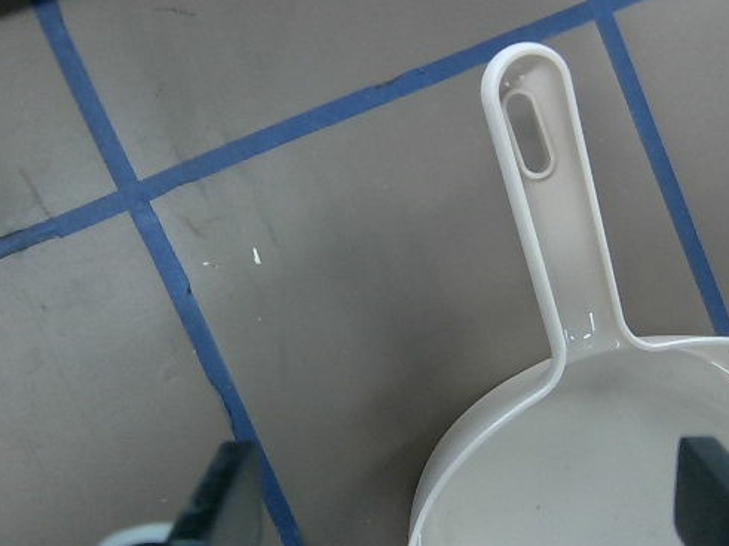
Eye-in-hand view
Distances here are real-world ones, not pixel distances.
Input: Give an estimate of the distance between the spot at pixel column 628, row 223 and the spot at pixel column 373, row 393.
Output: 15.1 centimetres.
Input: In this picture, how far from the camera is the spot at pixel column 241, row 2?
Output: 32.5 centimetres.
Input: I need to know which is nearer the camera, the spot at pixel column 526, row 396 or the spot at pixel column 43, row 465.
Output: The spot at pixel column 526, row 396.
